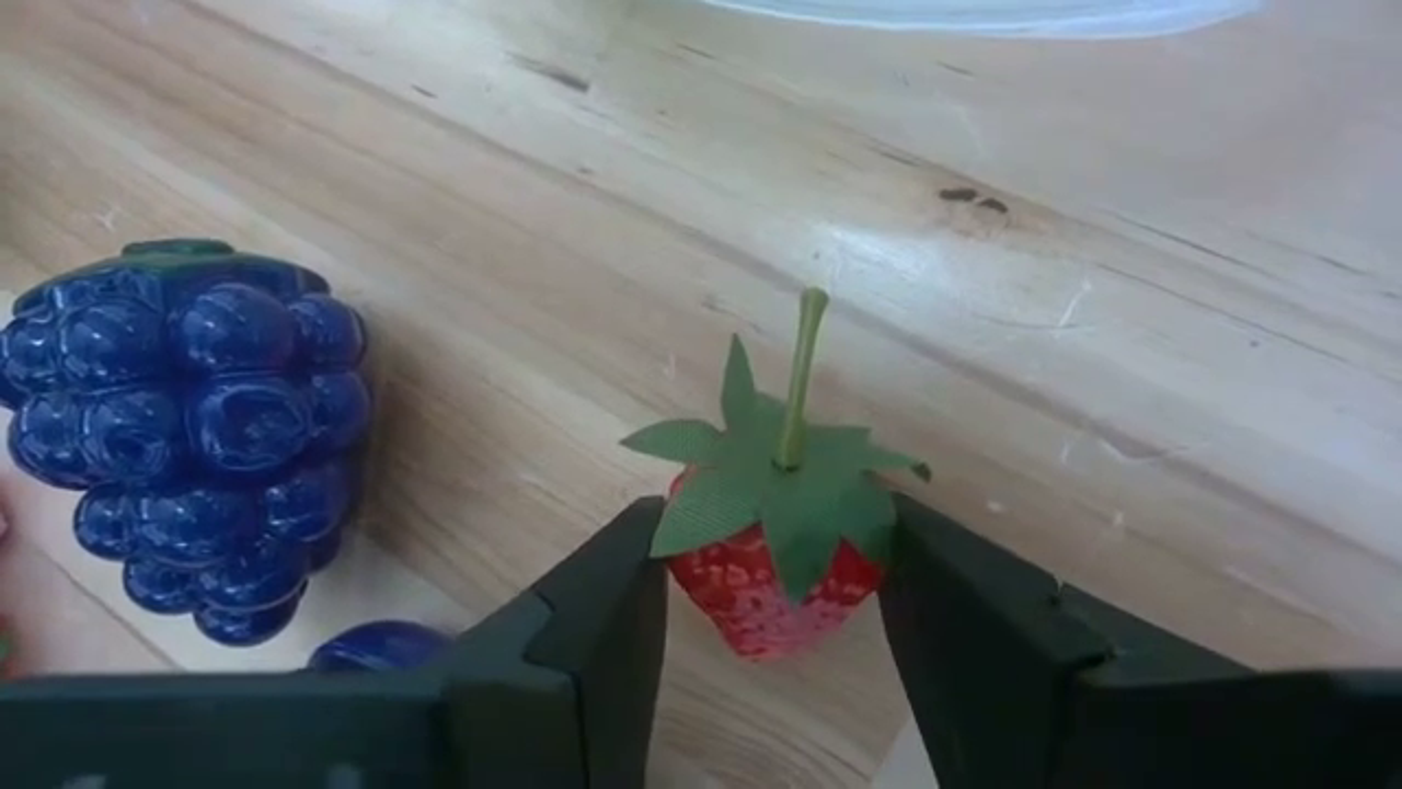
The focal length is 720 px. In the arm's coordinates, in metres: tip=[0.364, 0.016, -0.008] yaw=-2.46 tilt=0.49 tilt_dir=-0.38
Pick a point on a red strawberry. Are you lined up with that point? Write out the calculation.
Red strawberry: pixel (772, 557)
Spot straight below the gripper: (772, 519)
Gap right in the image: about 0.003 m
Gap up in the image: about -0.003 m
Image right, in the arm's axes = (cos(yaw), sin(yaw)) = (cos(-2.46), sin(-2.46)) = (-0.777, -0.630)
Image up, in the arm's axes = (-sin(yaw), cos(yaw)) = (0.630, -0.777)
Move = gap right * image right + gap up * image up = 0.003 * (-0.777, -0.630) + (-0.003) * (0.630, -0.777) = (-0.004, 0.000) m
Target = tip + move = (0.364, 0.016) + (-0.004, 0.000) = (0.360, 0.016) m
Distance to move = sqrt((-0.004)^2 + 0.000^2) = 0.004 m
Lined up (within 0.02 m)? 0.004 < 0.02, so yes
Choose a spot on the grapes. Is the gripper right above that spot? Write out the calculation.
Grapes: pixel (189, 439)
Spot straight below the gripper: (772, 519)
Gap right in the image: about -0.077 m
Gap up in the image: about 0.012 m
Image right, in the arm's axes = (cos(yaw), sin(yaw)) = (cos(-2.46), sin(-2.46)) = (-0.777, -0.630)
Image up, in the arm's axes = (-sin(yaw), cos(yaw)) = (0.630, -0.777)
Move = gap right * image right + gap up * image up = -0.077 * (-0.777, -0.630) + 0.012 * (0.630, -0.777) = (0.067, 0.039) m
Target = tip + move = (0.364, 0.016) + (0.067, 0.039) = (0.431, 0.055) m
Distance to move = sqrt(0.067^2 + 0.039^2) = 0.078 m
Lined up (within 0.02 m)? 0.078 >= 0.02, so no
